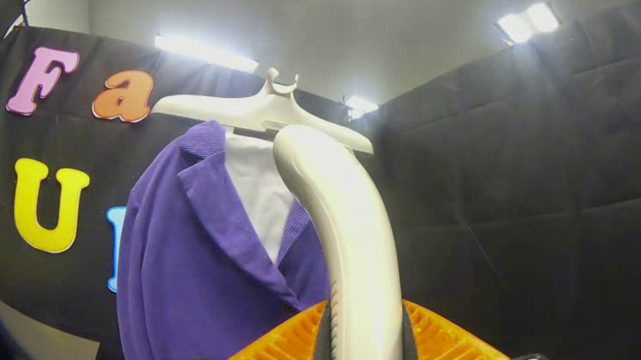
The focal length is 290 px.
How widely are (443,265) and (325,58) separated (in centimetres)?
260.6

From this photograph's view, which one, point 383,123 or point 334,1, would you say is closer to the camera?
point 383,123

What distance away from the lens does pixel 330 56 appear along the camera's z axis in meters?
2.640

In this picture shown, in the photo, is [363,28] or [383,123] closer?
[383,123]

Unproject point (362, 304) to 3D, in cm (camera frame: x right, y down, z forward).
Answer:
(1.4, 5.3, 9.8)

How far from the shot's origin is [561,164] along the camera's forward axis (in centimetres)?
48.9

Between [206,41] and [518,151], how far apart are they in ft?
9.322

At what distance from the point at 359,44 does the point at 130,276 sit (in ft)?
9.006

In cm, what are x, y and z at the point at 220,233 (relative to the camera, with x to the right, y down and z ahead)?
(-11.2, 6.6, 30.1)

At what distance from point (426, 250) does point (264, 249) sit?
23.77 inches

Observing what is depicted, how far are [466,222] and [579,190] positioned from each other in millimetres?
321

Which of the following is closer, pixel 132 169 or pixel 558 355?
pixel 558 355

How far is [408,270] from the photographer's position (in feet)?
2.701

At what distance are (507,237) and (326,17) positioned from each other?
233.0 cm

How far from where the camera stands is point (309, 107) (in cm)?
130.2

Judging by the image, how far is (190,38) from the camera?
2330 millimetres

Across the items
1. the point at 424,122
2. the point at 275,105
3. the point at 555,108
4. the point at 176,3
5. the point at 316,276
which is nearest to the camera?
the point at 316,276

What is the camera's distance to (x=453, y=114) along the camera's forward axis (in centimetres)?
82.3

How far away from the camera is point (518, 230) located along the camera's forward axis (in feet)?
1.823

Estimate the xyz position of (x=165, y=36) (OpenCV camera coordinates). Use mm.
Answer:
(-1596, -1573, 2212)

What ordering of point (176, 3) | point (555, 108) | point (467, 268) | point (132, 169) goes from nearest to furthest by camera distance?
point (555, 108)
point (467, 268)
point (132, 169)
point (176, 3)

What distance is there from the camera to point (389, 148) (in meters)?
1.060

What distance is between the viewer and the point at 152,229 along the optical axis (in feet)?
0.944
